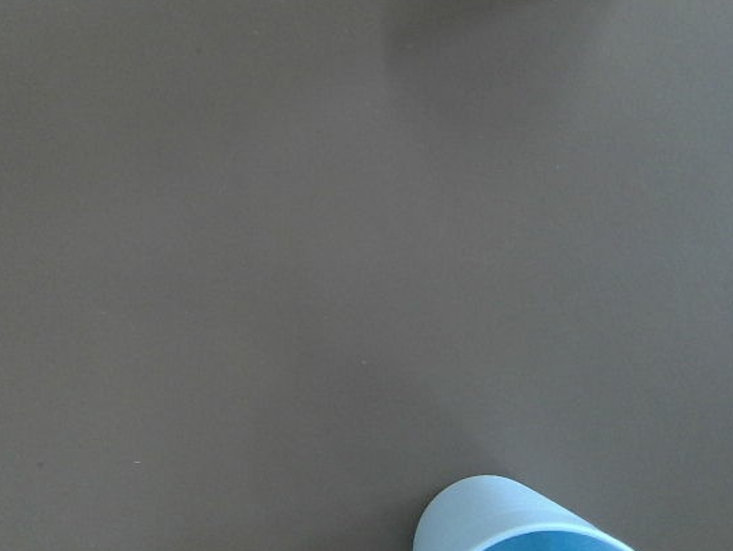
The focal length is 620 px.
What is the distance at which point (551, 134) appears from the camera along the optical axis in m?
0.26

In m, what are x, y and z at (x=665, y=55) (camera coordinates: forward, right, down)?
(0.263, 0.129, -0.095)

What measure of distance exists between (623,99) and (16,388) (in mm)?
277

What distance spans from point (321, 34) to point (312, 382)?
0.475ft

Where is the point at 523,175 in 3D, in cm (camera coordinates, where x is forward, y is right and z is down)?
(25.9, 6.6, -4.2)

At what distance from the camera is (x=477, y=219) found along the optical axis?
25.8 cm

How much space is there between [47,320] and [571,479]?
0.22 m

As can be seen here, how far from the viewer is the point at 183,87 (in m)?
0.26

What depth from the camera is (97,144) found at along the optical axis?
25.4 centimetres

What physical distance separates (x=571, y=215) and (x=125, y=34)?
7.88 inches

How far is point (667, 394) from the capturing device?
258mm

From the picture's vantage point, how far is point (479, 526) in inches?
7.82

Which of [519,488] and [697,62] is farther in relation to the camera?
[697,62]

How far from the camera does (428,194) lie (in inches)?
10.15

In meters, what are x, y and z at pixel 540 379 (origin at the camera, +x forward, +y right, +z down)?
(0.257, 0.072, 0.043)

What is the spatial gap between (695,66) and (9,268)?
0.30 meters

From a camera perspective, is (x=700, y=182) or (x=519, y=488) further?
(x=700, y=182)

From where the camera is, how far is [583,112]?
0.26m

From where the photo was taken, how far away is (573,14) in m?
0.26

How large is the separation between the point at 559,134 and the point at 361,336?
0.392 ft
